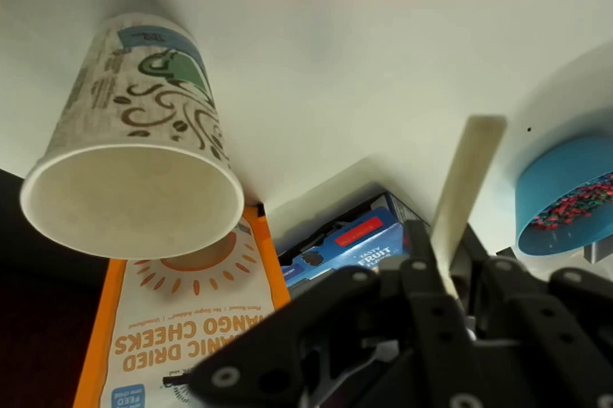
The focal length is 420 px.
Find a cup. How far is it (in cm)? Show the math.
Position in the image: (133, 190)
Opposite edges: (104, 256), (201, 58)
Size in pixels = sqrt((201 - 104)^2 + (256 - 58)^2) = 220 px
True size: about 11.8 cm
Distance from the camera = focal length * true size / size in pixels = 420 * 11.8 / 220 = 22.5 cm
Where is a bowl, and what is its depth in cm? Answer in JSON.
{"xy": [595, 154], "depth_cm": 40.5}
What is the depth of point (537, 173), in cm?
44.1
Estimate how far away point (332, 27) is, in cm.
26.1
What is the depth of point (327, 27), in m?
0.260
